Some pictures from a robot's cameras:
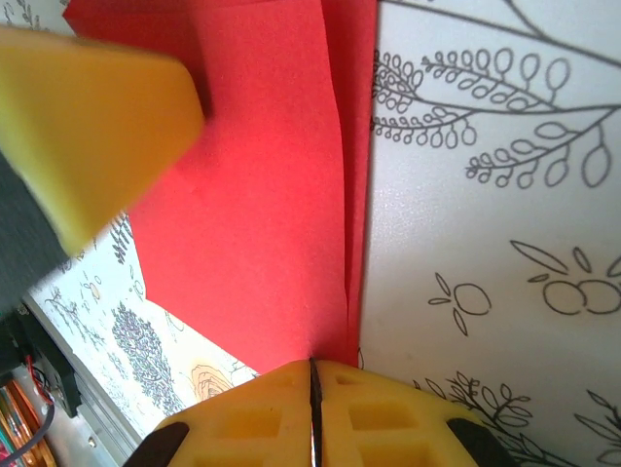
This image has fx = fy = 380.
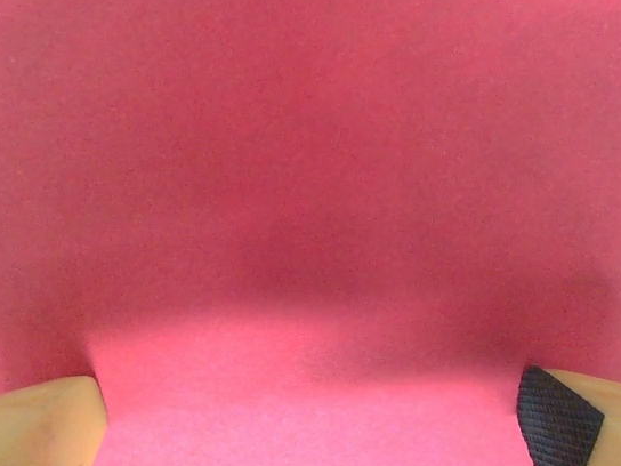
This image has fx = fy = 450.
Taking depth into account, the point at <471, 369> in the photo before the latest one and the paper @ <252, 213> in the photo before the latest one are 5 cm apart.
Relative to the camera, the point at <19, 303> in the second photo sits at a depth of 9 cm.
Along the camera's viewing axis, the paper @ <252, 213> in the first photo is 9 cm out.
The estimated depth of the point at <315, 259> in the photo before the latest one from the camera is 8 cm.
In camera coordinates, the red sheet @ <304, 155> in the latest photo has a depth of 8 cm.
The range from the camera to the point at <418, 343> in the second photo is 9 cm.
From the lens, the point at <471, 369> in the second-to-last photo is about 6 cm away.
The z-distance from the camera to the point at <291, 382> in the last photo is 9 cm.
